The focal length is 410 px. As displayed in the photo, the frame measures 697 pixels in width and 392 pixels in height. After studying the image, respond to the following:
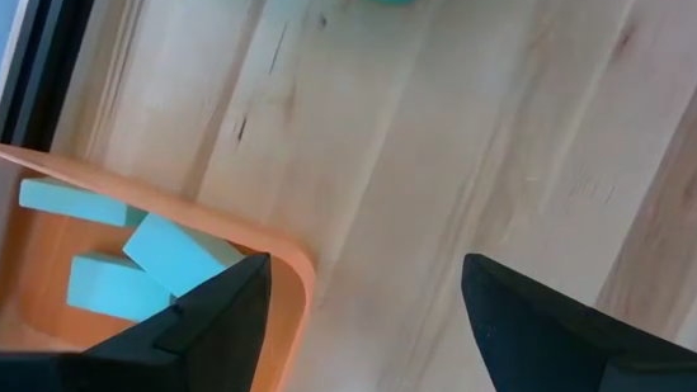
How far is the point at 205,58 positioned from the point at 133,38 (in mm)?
44

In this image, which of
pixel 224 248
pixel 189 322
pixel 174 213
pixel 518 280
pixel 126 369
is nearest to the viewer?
pixel 126 369

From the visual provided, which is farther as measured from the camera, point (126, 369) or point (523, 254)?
point (523, 254)

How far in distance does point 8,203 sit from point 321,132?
0.178 m

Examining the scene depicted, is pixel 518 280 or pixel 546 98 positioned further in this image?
pixel 546 98

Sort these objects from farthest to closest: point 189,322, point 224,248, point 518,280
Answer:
point 224,248 → point 518,280 → point 189,322

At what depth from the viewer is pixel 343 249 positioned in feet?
0.746

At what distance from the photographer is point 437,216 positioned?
8.75 inches

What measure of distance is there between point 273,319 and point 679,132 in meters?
0.234

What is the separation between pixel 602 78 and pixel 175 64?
0.227m

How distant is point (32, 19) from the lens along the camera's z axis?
0.717ft

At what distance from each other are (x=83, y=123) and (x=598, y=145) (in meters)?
0.284

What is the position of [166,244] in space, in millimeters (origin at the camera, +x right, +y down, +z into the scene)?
(-91, 24, 201)

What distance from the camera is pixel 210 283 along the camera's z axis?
83 mm

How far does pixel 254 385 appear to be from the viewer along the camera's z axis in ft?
0.774

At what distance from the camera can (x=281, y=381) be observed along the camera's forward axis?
23.5cm

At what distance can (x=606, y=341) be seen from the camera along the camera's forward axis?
0.064 m

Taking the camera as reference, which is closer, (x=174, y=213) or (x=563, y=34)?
(x=174, y=213)

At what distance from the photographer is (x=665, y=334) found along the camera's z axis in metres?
0.216

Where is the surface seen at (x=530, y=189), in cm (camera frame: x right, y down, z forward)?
(9.5, -0.3, 21.8)

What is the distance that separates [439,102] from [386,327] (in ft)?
0.414

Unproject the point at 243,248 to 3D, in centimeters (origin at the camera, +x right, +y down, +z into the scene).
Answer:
(-5.8, 2.9, 22.4)

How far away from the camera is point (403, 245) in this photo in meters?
0.225
